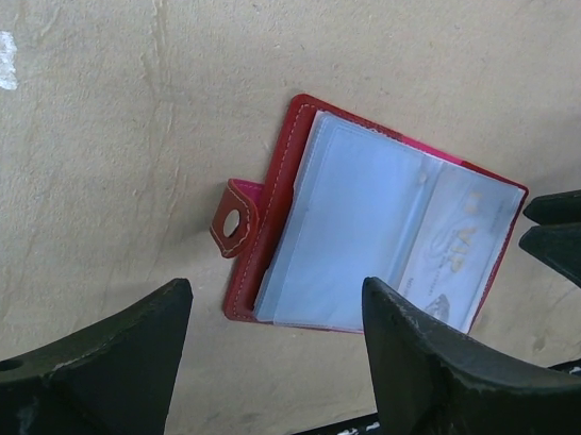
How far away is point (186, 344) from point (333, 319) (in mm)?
69

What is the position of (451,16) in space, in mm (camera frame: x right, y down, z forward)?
(76, -95, 193)

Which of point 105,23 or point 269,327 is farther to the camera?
point 269,327

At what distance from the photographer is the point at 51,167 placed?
145 millimetres

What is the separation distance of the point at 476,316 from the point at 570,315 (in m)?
0.107

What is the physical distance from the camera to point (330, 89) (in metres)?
0.179

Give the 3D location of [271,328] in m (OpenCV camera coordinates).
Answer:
(-0.009, 0.054, 0.201)

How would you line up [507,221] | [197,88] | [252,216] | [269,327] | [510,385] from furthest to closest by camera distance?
1. [507,221]
2. [269,327]
3. [197,88]
4. [252,216]
5. [510,385]

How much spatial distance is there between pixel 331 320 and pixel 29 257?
13.0cm

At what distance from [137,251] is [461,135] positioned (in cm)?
16.8

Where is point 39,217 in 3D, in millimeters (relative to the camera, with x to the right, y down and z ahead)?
(-89, 0, 148)

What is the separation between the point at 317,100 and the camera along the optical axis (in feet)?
0.578

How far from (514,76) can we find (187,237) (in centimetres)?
18.9

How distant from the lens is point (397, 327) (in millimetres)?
100

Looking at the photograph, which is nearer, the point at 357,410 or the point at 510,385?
the point at 510,385

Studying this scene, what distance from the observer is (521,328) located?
0.933 feet

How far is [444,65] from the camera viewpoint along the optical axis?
0.198 m

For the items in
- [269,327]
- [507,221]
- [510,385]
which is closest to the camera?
[510,385]

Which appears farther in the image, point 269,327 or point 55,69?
point 269,327

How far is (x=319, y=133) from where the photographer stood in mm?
172

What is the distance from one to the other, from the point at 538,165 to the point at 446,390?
223 mm

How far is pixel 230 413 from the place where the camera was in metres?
0.205

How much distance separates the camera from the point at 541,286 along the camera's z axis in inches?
11.00
